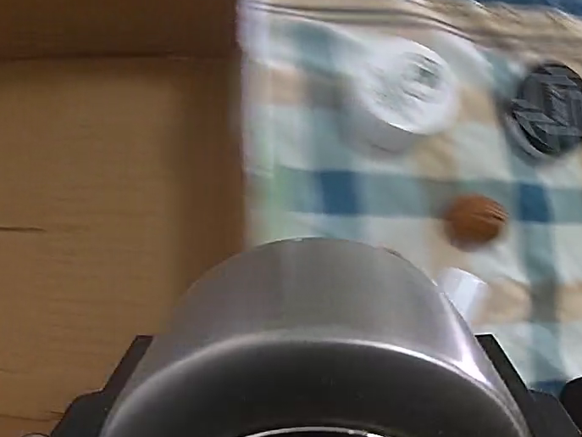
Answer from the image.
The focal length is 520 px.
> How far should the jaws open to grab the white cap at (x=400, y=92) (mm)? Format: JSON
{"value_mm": 73}
